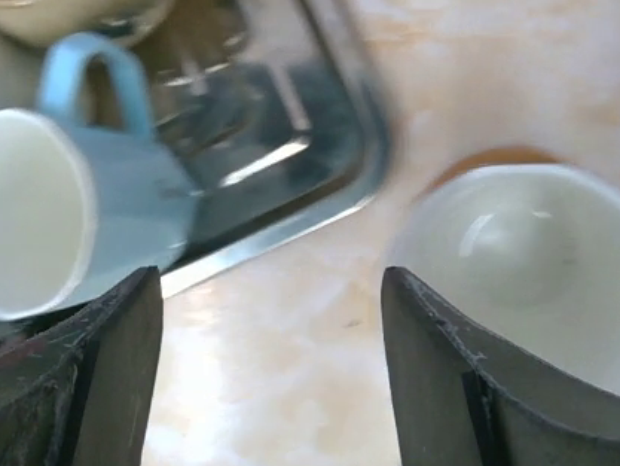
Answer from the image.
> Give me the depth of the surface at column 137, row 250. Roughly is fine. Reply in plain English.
The surface at column 137, row 250 sits 28 centimeters from the camera.
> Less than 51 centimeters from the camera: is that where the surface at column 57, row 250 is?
Yes
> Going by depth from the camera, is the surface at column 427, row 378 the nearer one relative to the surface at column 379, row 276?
Yes
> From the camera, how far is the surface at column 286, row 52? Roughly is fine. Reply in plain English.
The camera sees the surface at column 286, row 52 at a depth of 33 centimeters.
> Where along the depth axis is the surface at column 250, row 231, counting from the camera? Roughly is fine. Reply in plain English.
Measured from the camera, the surface at column 250, row 231 is 34 centimeters away.
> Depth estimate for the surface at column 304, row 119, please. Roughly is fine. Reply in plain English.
The surface at column 304, row 119 lies at roughly 33 centimeters from the camera.
